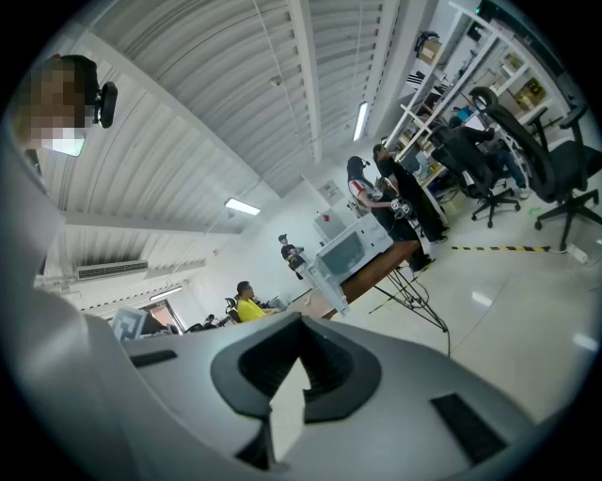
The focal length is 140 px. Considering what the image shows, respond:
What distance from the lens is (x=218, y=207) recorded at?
2814 mm

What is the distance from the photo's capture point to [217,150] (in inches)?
67.31

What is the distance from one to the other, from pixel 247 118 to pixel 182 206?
1.82 metres

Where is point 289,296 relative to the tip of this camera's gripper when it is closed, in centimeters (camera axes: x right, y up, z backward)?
(-30.5, -165.4, -384.3)

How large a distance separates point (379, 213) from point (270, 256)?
10.652 ft

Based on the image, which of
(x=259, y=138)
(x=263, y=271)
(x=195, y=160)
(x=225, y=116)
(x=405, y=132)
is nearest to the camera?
(x=225, y=116)

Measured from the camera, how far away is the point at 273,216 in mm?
4122

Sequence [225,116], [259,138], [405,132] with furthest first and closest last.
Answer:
1. [405,132]
2. [259,138]
3. [225,116]

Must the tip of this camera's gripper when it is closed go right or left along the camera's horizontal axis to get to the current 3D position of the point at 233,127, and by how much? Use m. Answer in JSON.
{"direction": "left", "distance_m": 0.905}

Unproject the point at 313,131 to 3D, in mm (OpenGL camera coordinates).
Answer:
(286, 2206, -2525)

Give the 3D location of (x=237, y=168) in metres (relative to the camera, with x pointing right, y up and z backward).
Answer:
(-1.129, 1.260, -2.290)

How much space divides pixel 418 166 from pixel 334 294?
10.851 ft

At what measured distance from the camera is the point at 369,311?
1529mm

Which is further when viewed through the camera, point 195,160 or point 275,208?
point 275,208

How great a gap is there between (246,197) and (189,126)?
2.08 meters

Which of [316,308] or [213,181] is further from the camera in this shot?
[213,181]

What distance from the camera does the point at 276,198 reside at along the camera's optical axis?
4049mm

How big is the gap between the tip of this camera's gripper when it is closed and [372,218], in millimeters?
845

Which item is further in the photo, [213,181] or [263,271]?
[263,271]

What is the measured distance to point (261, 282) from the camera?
410.5cm

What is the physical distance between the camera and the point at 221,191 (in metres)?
2.49

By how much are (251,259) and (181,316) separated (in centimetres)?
373.6

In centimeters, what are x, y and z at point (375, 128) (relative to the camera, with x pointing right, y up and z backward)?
(216.7, 314.8, -315.4)

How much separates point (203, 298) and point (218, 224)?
10.585 ft

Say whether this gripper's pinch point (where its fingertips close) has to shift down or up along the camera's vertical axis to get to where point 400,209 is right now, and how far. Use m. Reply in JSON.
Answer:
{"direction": "up", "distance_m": 0.366}

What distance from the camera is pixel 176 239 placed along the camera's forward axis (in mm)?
2608

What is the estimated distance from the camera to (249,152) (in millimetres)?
2161
